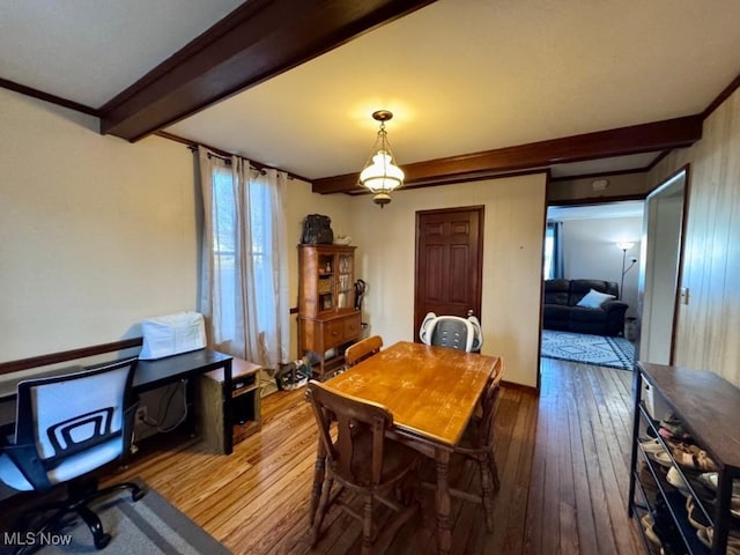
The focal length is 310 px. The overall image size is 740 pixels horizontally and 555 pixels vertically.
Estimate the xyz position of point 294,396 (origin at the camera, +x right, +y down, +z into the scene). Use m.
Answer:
(-0.81, 1.26, 3.29)

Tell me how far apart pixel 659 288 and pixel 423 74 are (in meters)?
3.36

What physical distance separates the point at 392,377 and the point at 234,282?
186cm

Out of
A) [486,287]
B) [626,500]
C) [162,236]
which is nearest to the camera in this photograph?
[626,500]

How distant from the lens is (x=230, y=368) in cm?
230

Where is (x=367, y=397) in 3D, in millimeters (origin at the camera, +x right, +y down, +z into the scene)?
(-16, 654, 1688)

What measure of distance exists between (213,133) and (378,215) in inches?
92.2

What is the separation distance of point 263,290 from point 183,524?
2.03 m

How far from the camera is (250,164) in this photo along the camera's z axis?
10.3 ft

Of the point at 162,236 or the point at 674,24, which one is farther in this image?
the point at 162,236

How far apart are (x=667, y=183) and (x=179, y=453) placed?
15.1 feet

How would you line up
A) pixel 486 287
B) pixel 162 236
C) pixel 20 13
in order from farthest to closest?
pixel 486 287 → pixel 162 236 → pixel 20 13

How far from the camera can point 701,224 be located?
2.01 m

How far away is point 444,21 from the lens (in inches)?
50.4

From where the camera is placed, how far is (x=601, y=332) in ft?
19.3

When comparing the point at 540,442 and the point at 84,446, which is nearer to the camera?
the point at 84,446

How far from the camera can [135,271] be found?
7.71 feet

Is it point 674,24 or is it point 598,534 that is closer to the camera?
point 674,24

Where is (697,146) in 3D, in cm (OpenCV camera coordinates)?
(227, -91, 214)

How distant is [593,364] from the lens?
14.0 ft

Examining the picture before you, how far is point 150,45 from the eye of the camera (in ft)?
4.76

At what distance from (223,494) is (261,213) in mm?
2430

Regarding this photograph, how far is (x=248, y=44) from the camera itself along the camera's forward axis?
126 centimetres
